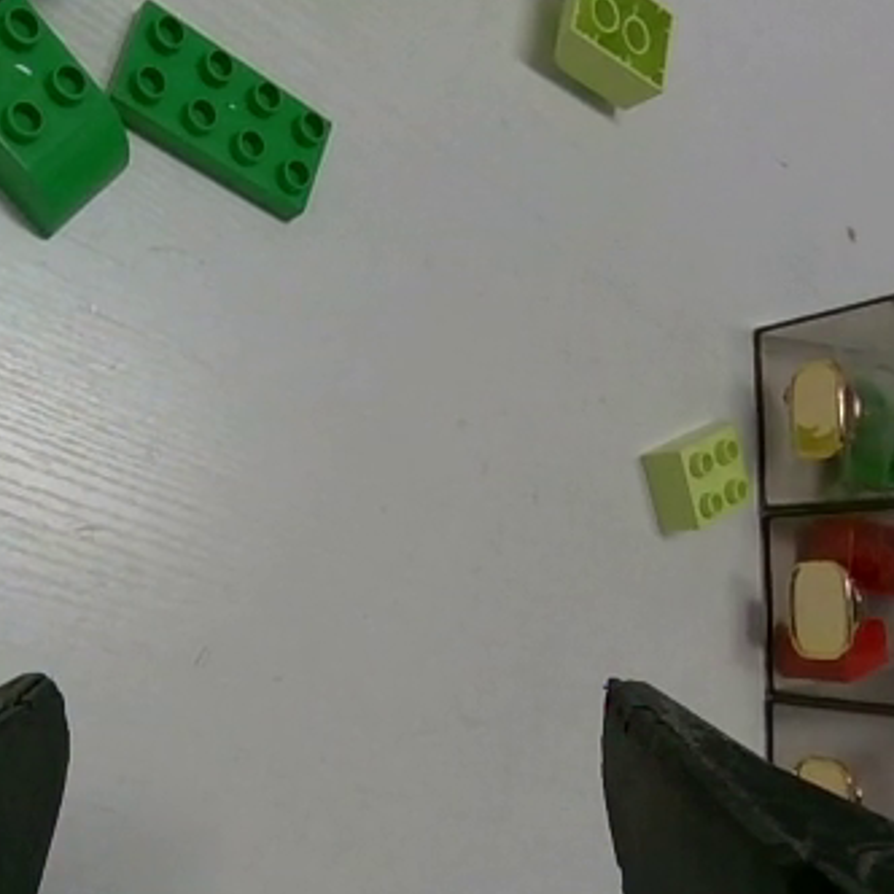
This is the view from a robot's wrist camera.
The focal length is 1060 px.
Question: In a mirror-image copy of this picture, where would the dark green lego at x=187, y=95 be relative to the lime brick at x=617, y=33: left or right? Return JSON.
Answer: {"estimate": "right"}

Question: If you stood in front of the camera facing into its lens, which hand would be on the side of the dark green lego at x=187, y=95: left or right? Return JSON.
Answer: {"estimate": "right"}

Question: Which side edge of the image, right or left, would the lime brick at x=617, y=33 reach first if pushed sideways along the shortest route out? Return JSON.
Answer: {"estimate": "right"}

